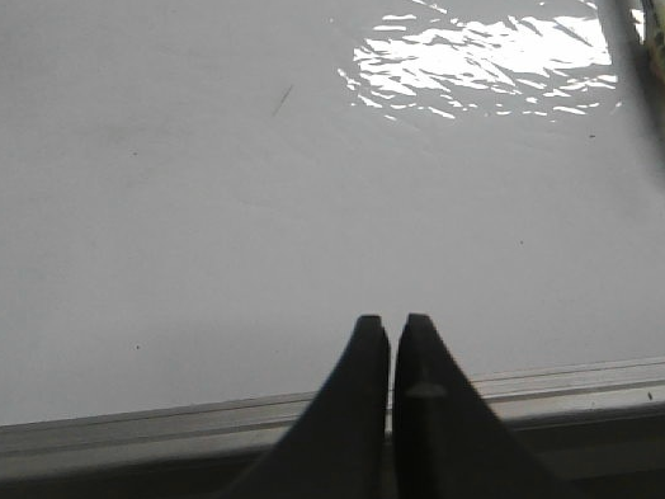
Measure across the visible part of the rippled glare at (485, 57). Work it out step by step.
True size ≈ 12.6 cm
Opposite edges: (353, 57), (609, 57)
Apparent size = 609 - 353 = 256 px
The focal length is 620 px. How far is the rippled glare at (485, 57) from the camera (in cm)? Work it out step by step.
Depth = focal length × true size / apparent size = 620 × 12.6 / 256 = 30.5 cm
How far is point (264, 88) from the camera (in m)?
0.289
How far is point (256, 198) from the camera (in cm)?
27.4
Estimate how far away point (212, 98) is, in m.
0.283
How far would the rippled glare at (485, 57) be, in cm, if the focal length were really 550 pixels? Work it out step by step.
Depth = focal length × true size / apparent size = 550 × 12.6 / 256 = 27.1 cm
